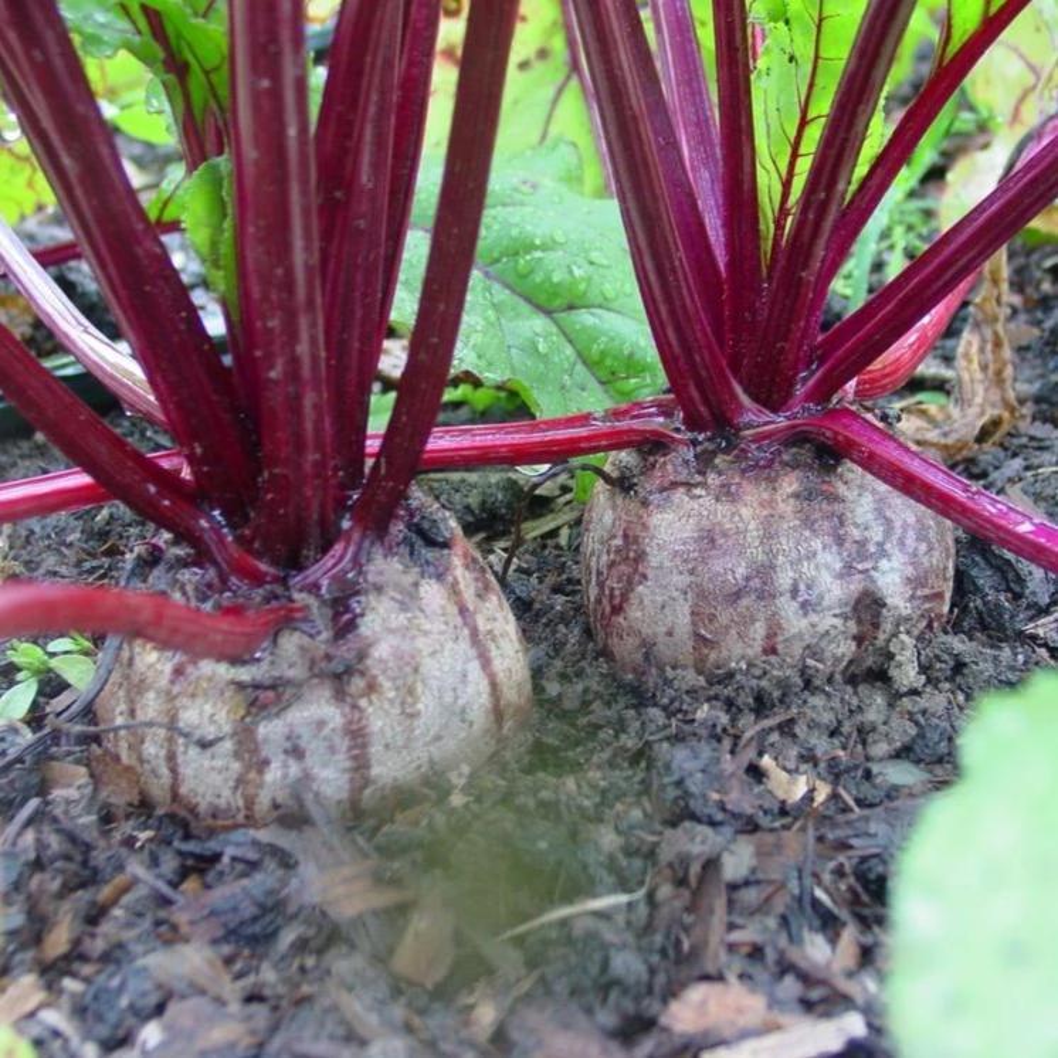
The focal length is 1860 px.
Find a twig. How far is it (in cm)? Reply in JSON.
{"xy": [135, 726], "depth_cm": 34.8}
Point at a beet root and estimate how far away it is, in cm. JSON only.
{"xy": [331, 697], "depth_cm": 34.3}
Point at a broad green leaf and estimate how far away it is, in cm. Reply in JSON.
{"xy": [543, 291], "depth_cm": 46.7}
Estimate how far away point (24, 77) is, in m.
0.320
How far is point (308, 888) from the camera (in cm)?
33.1
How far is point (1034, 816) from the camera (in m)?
0.279
